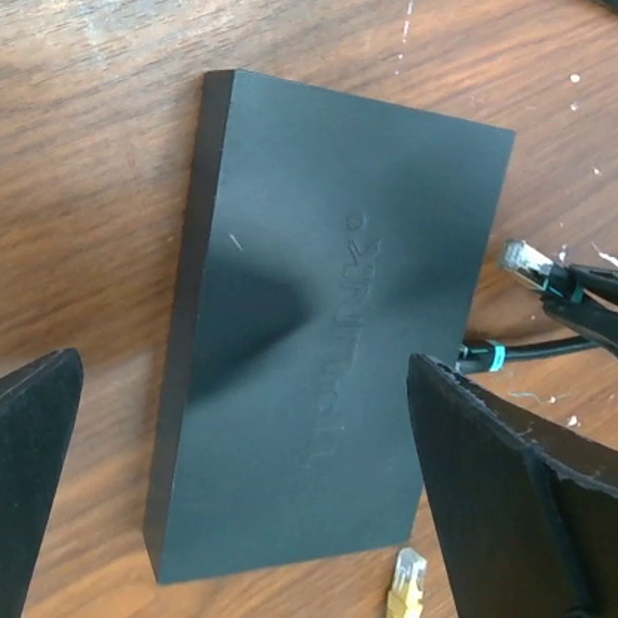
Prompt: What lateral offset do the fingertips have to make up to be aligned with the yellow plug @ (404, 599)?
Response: right by 67 millimeters

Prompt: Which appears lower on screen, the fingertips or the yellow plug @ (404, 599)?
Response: the yellow plug @ (404, 599)

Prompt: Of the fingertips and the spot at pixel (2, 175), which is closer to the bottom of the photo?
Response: the fingertips

